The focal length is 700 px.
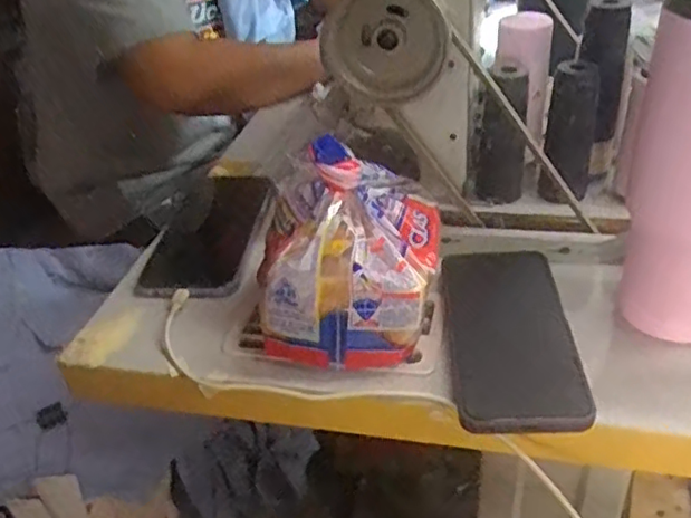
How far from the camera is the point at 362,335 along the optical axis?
17.45 inches

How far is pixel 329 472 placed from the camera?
3.738 ft

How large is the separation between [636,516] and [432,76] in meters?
0.465

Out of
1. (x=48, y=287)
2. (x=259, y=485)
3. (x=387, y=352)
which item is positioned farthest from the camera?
(x=259, y=485)

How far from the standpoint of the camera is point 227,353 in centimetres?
48.3

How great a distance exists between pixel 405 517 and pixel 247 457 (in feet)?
1.081

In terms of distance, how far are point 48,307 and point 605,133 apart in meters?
0.680

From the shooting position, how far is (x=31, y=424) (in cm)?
73.4

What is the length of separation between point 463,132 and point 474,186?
0.197 ft

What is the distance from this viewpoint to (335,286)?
0.433 m

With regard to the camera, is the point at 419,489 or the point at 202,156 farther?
the point at 419,489

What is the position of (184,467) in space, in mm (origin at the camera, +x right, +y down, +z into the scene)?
(-210, 272, 910)

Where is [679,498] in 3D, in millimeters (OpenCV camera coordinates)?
(319, 229, 666)

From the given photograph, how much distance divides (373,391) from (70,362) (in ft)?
0.701

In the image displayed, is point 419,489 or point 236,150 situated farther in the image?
point 419,489

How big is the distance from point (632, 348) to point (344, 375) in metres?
0.204

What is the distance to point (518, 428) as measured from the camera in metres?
0.401

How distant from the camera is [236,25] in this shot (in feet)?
3.064

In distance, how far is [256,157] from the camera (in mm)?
723

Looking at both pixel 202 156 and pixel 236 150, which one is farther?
pixel 202 156

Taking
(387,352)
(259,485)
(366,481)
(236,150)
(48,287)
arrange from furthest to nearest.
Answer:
(366,481), (259,485), (48,287), (236,150), (387,352)

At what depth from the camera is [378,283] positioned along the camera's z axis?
0.421 meters

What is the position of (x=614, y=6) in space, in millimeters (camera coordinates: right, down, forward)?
(211, -198, 545)
